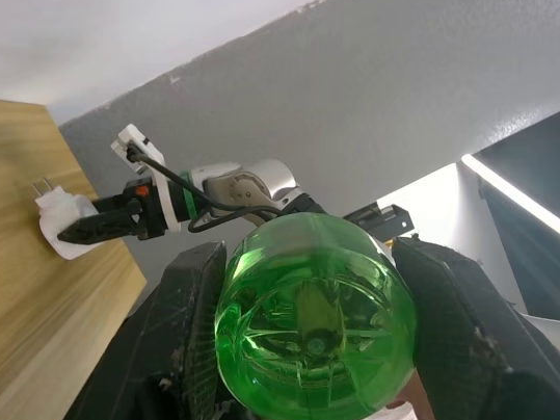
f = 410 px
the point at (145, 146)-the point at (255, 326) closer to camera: The point at (255, 326)
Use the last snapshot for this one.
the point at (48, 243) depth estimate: 43.7 cm
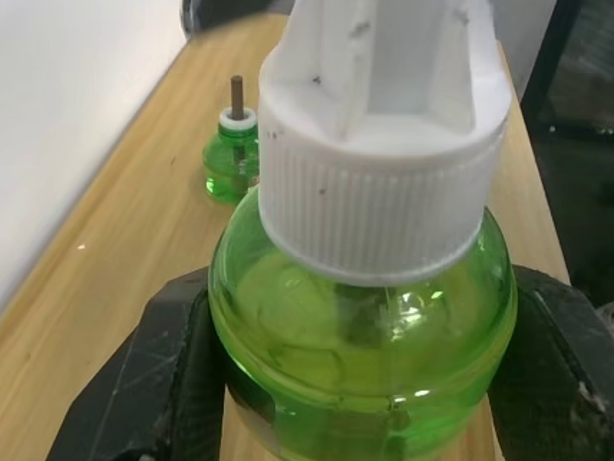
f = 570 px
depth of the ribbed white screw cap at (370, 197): 5.6 cm
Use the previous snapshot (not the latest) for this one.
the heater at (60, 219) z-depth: 40.5 cm
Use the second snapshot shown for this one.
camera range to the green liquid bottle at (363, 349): 6.7 cm
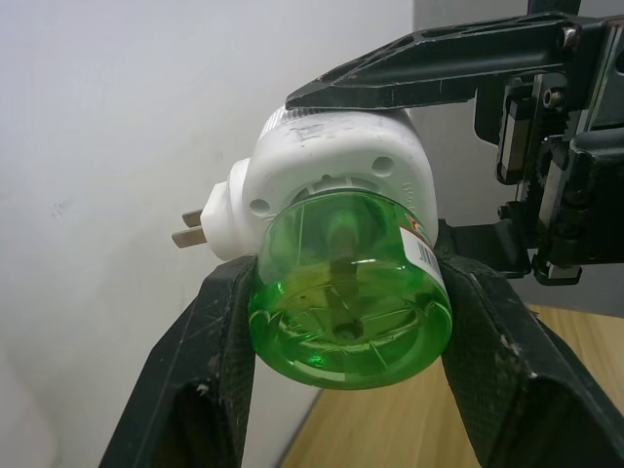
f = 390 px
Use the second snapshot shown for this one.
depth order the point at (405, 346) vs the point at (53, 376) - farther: The point at (53, 376)
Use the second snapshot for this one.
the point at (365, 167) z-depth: 5.4 cm
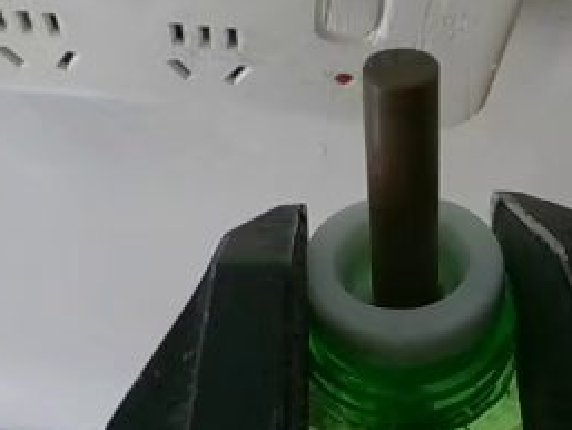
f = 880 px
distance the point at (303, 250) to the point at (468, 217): 1.9 cm
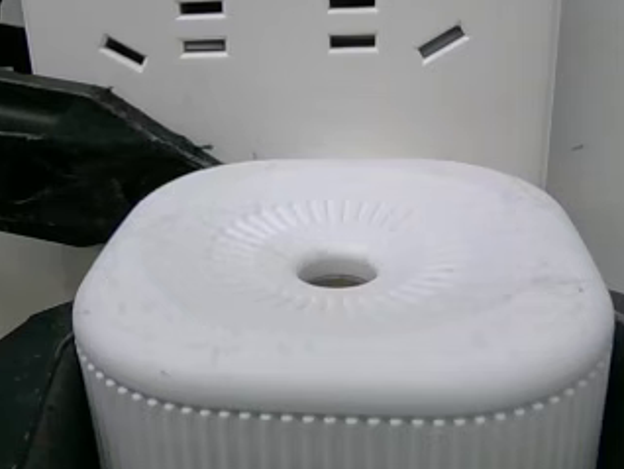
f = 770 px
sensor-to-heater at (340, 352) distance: 6.7 cm
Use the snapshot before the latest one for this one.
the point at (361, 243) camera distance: 9.4 cm
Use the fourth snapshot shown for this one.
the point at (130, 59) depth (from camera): 20.3 cm
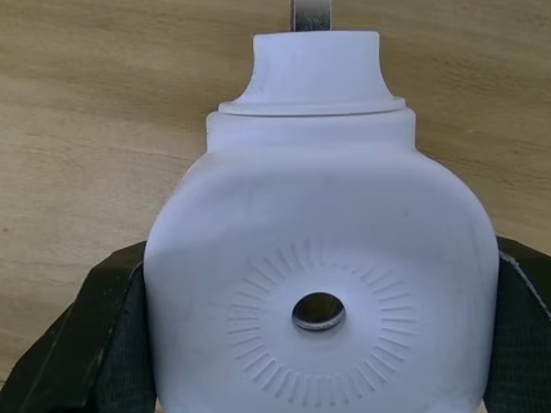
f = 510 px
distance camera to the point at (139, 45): 10.8 cm
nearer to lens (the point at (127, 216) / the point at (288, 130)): The point at (288, 130)
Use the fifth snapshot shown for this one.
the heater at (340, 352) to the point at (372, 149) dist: 5.8 cm
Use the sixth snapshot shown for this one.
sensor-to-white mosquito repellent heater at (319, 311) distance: 8.3 cm
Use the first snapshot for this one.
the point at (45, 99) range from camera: 55.0 cm
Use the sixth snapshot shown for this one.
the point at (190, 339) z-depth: 8.0 cm
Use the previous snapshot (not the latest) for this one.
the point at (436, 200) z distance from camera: 10.1 cm
